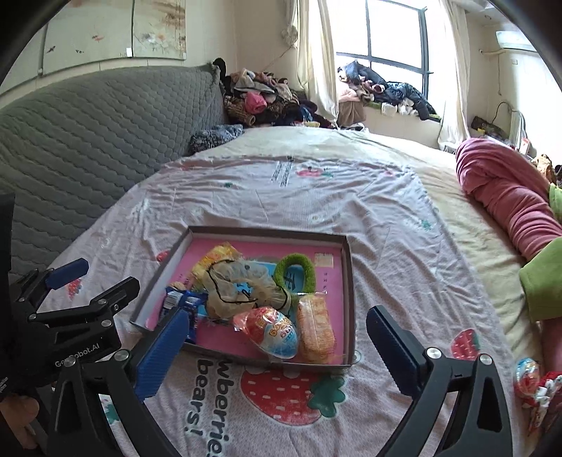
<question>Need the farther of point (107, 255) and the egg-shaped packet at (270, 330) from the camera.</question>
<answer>Of point (107, 255) and the egg-shaped packet at (270, 330), the one farther from the camera is point (107, 255).</answer>
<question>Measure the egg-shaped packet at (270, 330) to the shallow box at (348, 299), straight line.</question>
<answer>Measured point to point, the egg-shaped packet at (270, 330) and the shallow box at (348, 299) are 12.6 centimeters apart.</answer>
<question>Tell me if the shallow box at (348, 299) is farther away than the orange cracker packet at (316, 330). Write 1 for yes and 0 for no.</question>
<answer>1</answer>
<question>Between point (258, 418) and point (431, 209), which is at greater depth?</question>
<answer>Of the pair point (258, 418) and point (431, 209), the one farther out is point (431, 209).</answer>
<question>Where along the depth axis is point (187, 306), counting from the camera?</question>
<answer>The distance between the lens and point (187, 306) is 25.8 centimeters.</answer>
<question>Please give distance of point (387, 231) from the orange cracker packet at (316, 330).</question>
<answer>Going straight from point (387, 231) to the orange cracker packet at (316, 330) covers 27.3 centimeters.</answer>
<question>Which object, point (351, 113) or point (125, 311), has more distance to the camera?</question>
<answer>Of point (351, 113) and point (125, 311), the more distant from the viewpoint is point (351, 113).</answer>
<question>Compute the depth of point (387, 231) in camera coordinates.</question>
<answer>The range from the camera to point (387, 231) is 39.8 centimeters.</answer>
